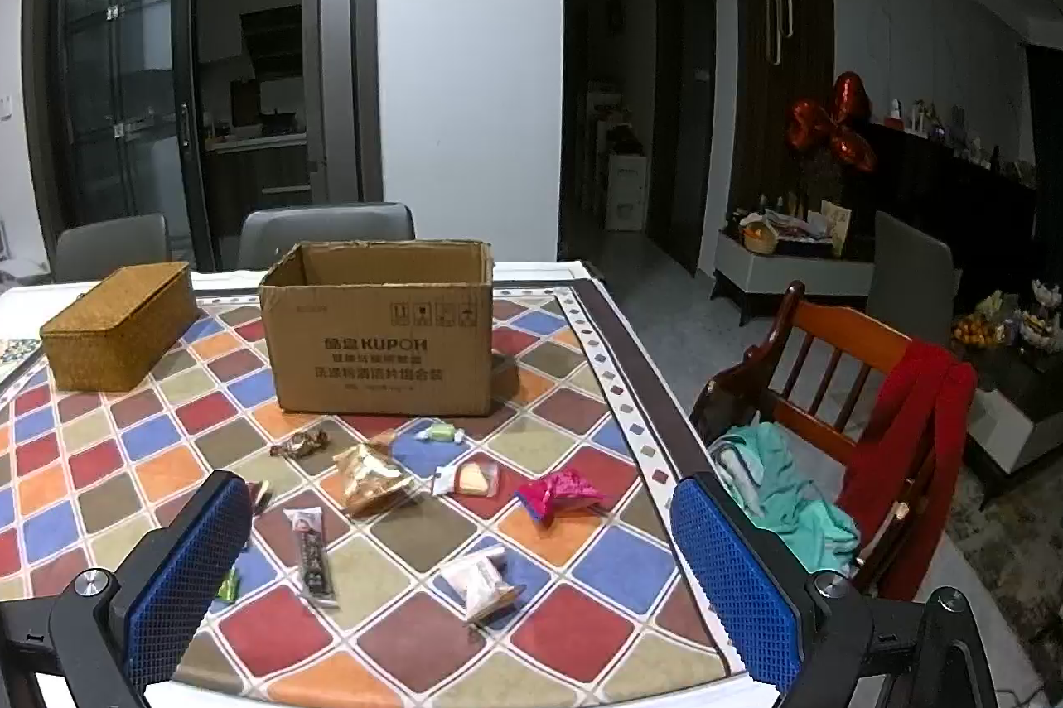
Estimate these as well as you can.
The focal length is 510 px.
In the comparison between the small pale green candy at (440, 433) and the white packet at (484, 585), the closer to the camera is the white packet.
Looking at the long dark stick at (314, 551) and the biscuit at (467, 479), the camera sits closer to the long dark stick.
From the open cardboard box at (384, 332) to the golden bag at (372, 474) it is 5 in.
